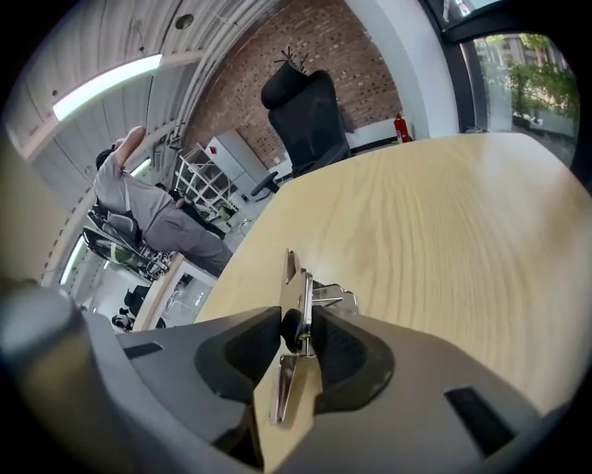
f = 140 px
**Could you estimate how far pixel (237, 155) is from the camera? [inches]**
90.0 in

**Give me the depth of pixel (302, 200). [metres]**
0.275 m

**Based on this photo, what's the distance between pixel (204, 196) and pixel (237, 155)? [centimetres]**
205.9 cm

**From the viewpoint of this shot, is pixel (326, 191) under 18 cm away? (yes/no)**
No

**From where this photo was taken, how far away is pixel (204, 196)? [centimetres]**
357.7 cm

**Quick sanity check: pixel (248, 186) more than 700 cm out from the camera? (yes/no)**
No

